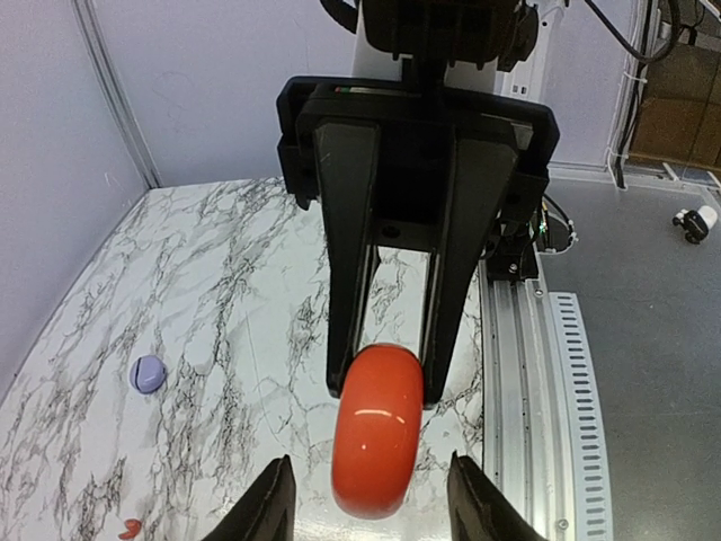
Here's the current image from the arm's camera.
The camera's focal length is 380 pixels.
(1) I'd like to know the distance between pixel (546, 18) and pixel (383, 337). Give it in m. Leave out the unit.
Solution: 0.424
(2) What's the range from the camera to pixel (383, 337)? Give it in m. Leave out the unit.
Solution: 0.426
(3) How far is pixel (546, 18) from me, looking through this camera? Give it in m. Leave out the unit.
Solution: 0.337
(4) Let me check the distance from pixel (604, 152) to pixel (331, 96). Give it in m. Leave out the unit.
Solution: 0.687
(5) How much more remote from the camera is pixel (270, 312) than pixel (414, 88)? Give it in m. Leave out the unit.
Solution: 0.340
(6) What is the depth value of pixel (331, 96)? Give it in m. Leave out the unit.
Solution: 0.123
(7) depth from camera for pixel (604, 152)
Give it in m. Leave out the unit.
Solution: 0.600
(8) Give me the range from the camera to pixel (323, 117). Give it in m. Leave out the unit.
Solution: 0.116
